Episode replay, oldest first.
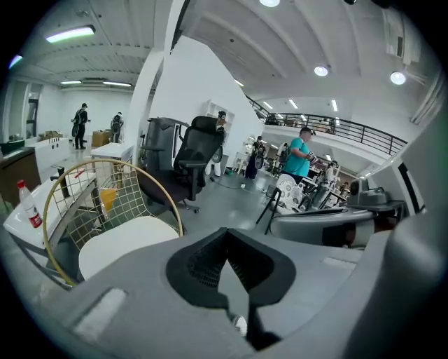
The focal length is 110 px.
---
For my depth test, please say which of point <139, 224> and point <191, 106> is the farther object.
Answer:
Farther: point <191, 106>
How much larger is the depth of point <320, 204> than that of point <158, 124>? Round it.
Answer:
Depth difference is 1.1 m.
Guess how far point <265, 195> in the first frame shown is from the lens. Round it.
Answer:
Estimated at 2.4 m.
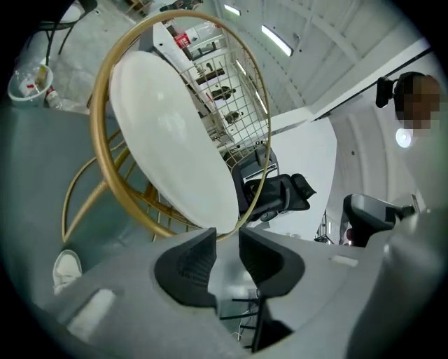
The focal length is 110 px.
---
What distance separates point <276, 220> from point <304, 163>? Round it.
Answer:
~1.8 m
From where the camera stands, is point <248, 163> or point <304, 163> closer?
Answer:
Point <248, 163> is nearer the lens.
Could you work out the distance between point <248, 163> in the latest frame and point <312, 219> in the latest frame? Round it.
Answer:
Looks like 3.3 m.
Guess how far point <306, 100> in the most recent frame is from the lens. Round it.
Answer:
Point <306, 100> in the most recent frame sits about 1.9 m away.
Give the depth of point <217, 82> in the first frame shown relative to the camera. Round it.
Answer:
That's 2.4 m.
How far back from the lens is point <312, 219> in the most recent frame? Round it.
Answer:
That's 2.7 m.
